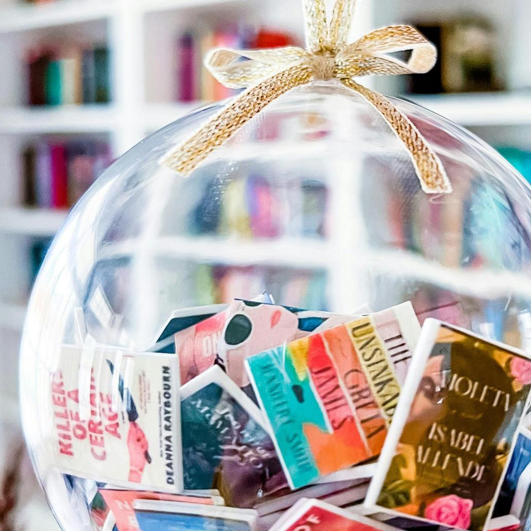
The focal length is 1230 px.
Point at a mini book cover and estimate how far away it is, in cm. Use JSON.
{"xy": [452, 429], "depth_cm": 17.2}
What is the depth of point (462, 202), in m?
0.190
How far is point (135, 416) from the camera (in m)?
0.175
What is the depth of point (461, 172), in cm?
18.9
